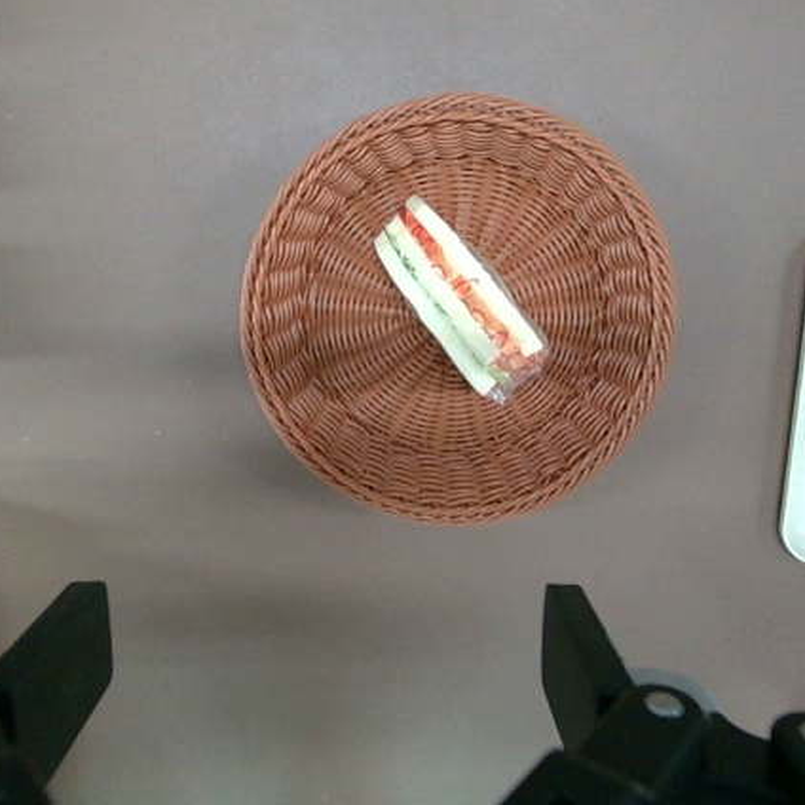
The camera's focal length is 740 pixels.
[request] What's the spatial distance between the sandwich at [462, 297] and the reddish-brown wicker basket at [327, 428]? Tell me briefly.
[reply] Straight line: 15.2 centimeters.
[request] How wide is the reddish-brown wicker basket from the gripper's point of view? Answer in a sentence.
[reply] I'd say 29.0 centimeters.
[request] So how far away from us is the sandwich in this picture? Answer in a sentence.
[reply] It's roughly 45.4 centimeters from the lens.
